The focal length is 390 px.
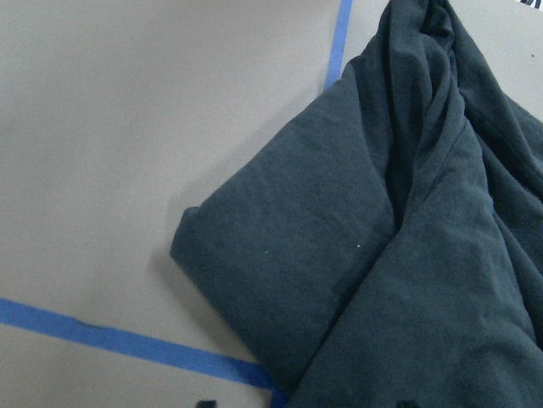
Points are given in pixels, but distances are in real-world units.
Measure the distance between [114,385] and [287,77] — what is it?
8.39 inches

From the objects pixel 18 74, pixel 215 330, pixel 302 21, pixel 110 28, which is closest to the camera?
pixel 215 330

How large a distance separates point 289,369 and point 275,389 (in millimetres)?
18

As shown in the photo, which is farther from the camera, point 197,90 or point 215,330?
point 197,90

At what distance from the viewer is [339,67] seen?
0.295 m

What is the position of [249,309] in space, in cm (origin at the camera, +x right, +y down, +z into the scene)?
(-1.1, 4.9, 18.0)

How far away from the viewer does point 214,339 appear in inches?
7.42

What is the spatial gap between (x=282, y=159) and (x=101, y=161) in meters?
0.099

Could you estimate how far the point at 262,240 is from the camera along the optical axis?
0.616ft

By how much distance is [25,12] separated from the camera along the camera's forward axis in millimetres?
246

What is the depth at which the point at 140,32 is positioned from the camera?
261mm

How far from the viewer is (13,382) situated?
0.534 feet

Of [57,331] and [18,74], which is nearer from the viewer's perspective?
[57,331]

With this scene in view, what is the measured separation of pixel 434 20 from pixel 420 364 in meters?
0.200

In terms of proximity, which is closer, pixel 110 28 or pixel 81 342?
pixel 81 342

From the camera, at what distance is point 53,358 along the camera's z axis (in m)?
0.170

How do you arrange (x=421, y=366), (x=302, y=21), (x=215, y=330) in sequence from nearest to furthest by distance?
(x=421, y=366)
(x=215, y=330)
(x=302, y=21)

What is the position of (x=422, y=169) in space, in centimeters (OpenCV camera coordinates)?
(7.9, -1.7, 20.5)

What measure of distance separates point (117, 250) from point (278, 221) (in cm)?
8.2

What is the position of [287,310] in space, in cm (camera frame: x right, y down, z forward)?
(0.7, 4.9, 17.9)

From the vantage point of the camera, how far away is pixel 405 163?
0.722 ft

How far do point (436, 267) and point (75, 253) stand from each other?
17.2 cm

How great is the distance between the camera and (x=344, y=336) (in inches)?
6.76
